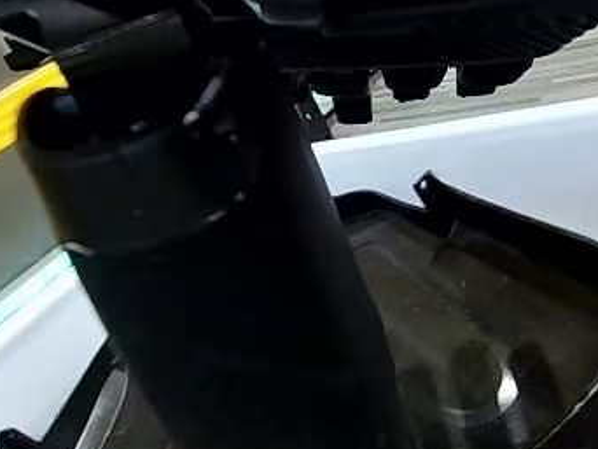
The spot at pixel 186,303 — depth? I'd say 66mm.
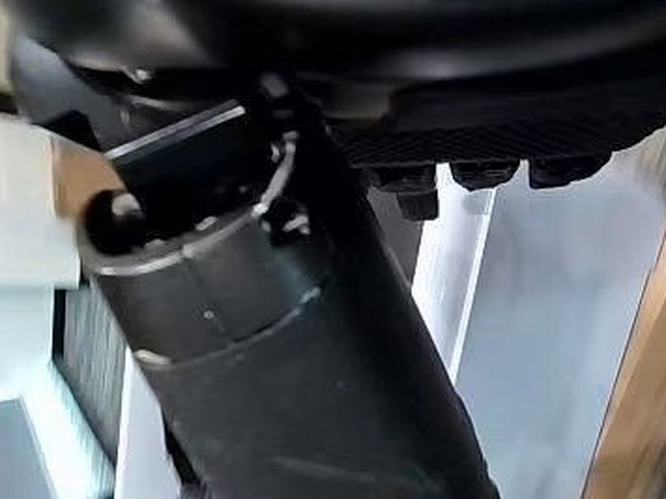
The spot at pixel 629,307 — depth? I'd say 456mm.
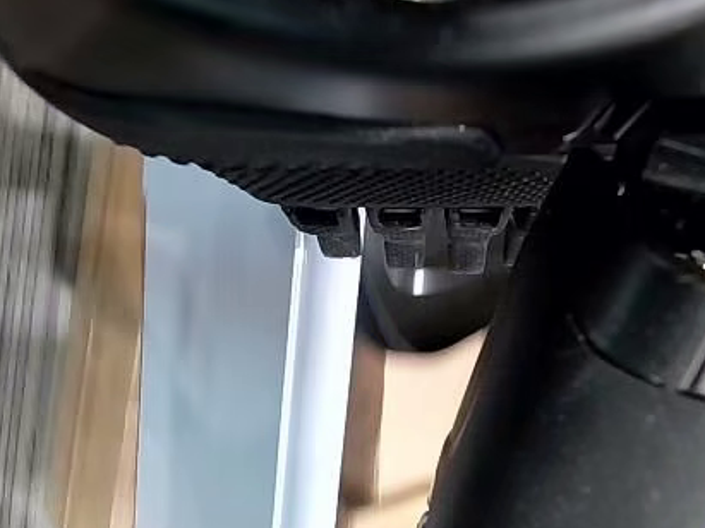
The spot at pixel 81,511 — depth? I'd say 570mm.
